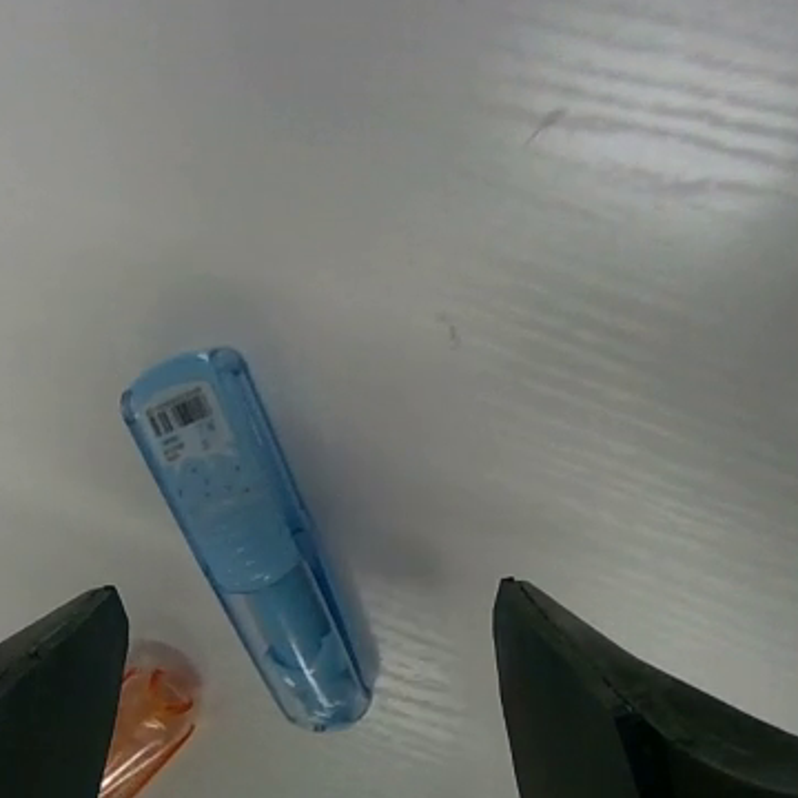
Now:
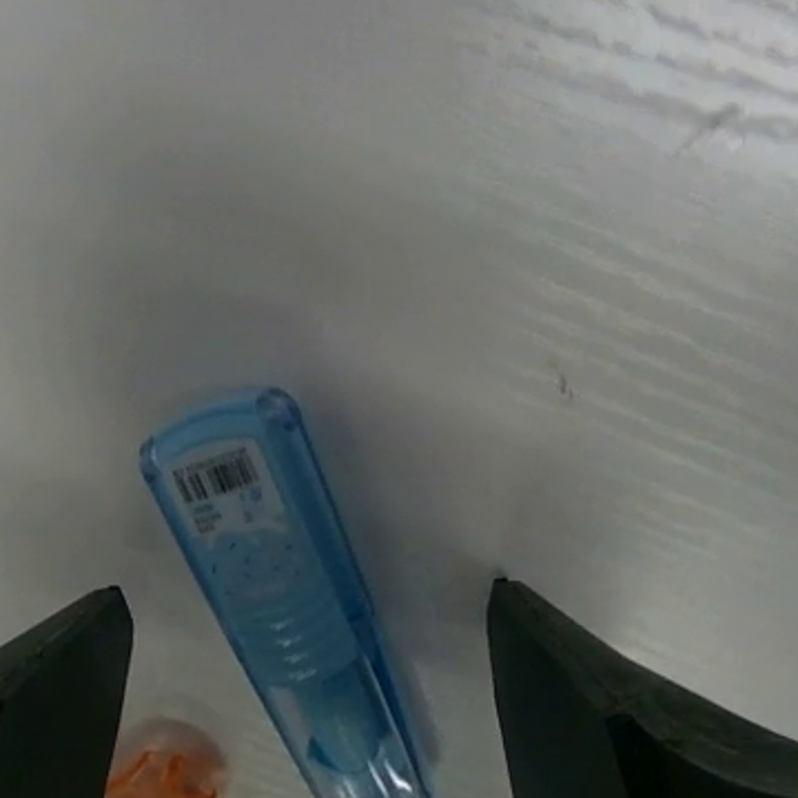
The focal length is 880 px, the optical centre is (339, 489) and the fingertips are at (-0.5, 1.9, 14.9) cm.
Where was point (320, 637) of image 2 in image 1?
[266, 544]
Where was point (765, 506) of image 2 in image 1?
[623, 426]
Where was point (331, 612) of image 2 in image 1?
[275, 524]
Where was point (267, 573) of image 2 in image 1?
[222, 491]
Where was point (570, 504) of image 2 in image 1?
[468, 428]
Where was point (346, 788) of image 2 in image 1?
[297, 685]
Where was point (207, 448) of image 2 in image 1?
[170, 390]
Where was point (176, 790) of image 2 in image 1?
[158, 696]
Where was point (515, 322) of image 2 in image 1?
[410, 275]
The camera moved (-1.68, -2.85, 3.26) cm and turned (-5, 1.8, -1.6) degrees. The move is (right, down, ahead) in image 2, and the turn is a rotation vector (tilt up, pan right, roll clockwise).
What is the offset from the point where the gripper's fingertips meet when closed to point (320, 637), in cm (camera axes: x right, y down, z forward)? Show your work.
In image 1: (266, 544)
Lens distortion: small
Corrected for the turn = (266, 544) rotated by (5, -1.8, 1.6) degrees = (238, 465)
Disparity in y = 465 − 637 = -172 px
Pixels from centre = 465 − 489 = -24 px
Depth = (focal length × move down − pixels from centre × move ahead) ÷ disparity = (880 × (-2.85) − (-24) × 3.26) ÷ (-172) = (-2508 − (-78.24)) ÷ (-172) = -2429.76 ÷ (-172) = 14.1 cm
Right of the camera = (x − centre x) × depth ÷ focal length = (320 − 339) × 14.1 ÷ 880 = -0.3 cm
Down from the camera = (y − centre y) × depth ÷ focal length = (637 − 489) × 14.1 ÷ 880 = 2.4 cm
Offset = (right, down, depth) − fingertips = (-0.3, 2.4, 14.1) − (-0.5, 1.9, 14.9) = (0.2, 0.5, -0.8) cm
Between the fingers? yes
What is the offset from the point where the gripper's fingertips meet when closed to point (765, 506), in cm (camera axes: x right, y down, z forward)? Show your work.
In image 1: (623, 426)
Lens distortion: small
Corrected for the turn = (623, 426) rotated by (5, -1.8, 1.6) degrees = (598, 357)
Disparity in x = 598 − 765 = -167 px
Pixels from centre = 598 − 339 = 259 px
Depth = (focal length × move right − pixels from centre × move ahead) ÷ disparity = (880 × (-1.68) − 259 × 3.26) ÷ (-167) = (-1478.4 − 844.34) ÷ (-167) = -2322.74 ÷ (-167) = 13.9 cm
Right of the camera = (x − centre x) × depth ÷ focal length = (765 − 339) × 13.9 ÷ 880 = 6.7 cm
Down from the camera = (y − centre y) × depth ÷ focal length = (506 − 489) × 13.9 ÷ 880 = 0.3 cm
Offset = (right, down, depth) − fingertips = (6.7, 0.3, 13.9) − (-0.5, 1.9, 14.9) = (7.2, -1.6, -1.0) cm
Between the fingers? no
